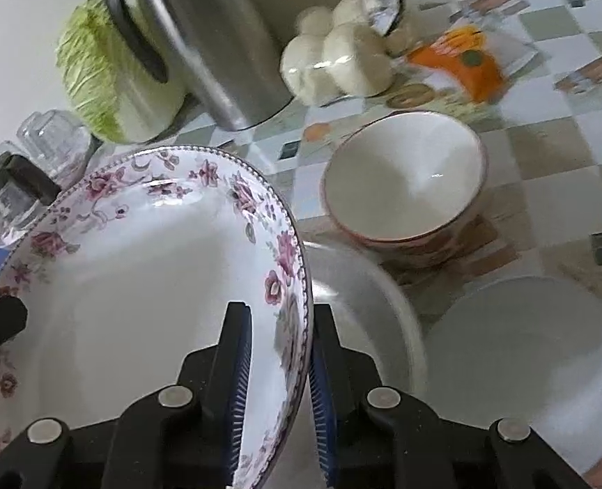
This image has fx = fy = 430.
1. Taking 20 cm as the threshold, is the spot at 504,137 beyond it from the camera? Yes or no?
yes
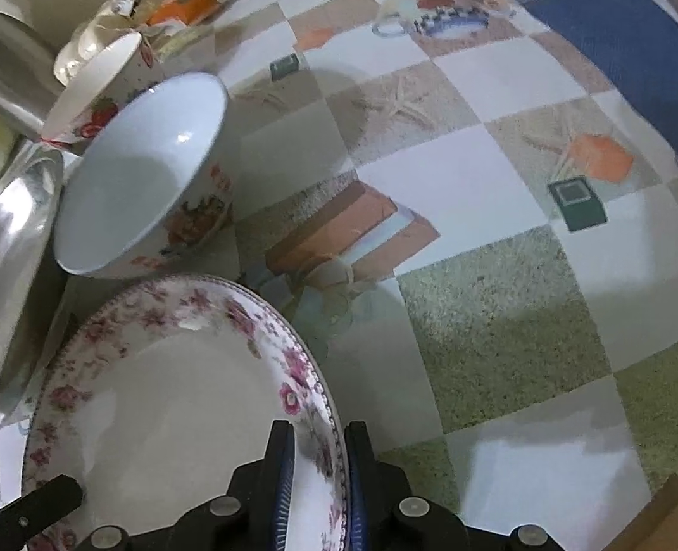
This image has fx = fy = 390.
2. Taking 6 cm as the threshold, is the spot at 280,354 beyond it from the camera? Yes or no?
yes
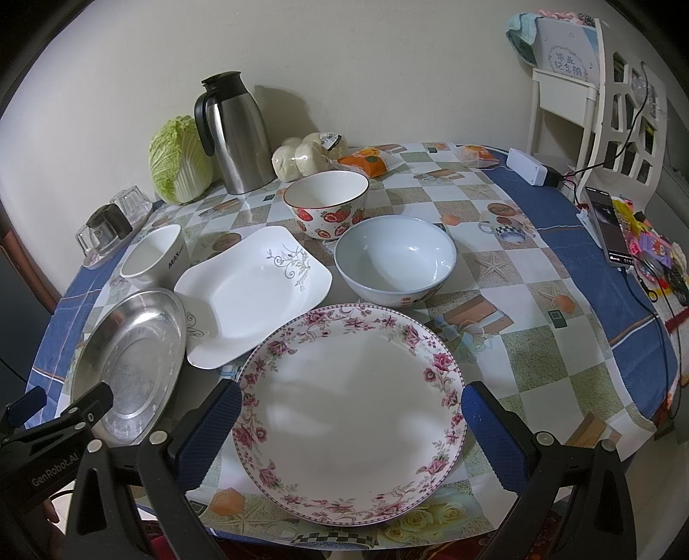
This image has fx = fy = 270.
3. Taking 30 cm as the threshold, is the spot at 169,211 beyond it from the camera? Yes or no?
yes
